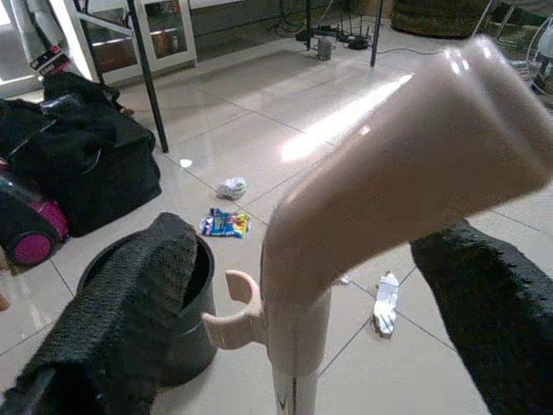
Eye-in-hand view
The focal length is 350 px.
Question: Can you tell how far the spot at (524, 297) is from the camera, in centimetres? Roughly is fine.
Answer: It's 6 cm away.

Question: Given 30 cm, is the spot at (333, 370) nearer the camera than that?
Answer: no

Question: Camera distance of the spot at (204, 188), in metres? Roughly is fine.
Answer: Looks like 1.21 m.

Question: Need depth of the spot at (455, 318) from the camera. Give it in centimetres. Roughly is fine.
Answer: Approximately 8 cm.

